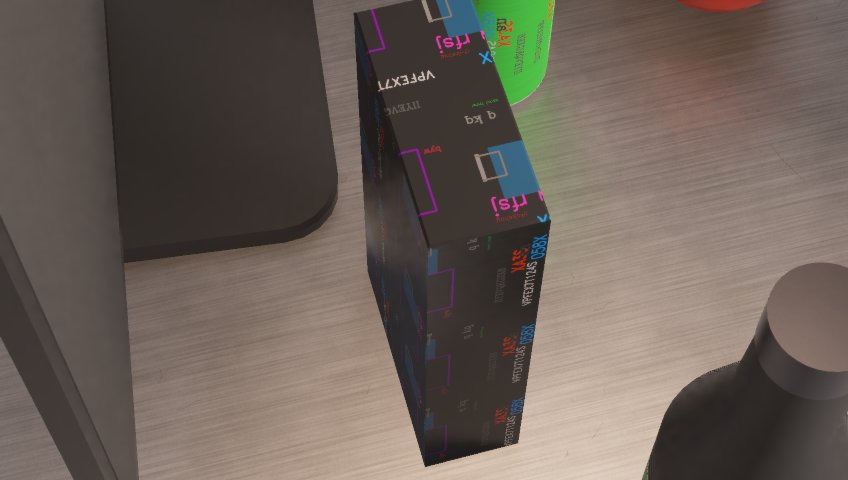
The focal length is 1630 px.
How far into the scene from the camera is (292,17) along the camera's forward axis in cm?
71.7

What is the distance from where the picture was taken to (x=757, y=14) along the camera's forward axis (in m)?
0.731

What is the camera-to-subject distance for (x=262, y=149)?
68.3cm

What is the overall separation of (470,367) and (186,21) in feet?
0.801

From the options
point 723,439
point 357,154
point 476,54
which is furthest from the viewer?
point 357,154

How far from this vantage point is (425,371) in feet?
1.803

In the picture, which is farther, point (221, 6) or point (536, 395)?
point (221, 6)

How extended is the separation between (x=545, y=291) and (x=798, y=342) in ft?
0.884

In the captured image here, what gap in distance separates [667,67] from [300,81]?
0.529 feet

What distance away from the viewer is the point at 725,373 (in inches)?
18.10

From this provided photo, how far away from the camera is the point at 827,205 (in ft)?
2.241

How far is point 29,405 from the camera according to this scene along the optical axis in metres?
0.637

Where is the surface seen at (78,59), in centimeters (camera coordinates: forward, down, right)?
(50.8, -5.6, -10.8)

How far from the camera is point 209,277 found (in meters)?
0.665

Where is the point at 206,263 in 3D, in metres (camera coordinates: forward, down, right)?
(0.668, 0.010, -0.089)

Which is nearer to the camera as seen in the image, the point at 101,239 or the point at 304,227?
the point at 101,239

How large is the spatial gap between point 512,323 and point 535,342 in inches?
4.75
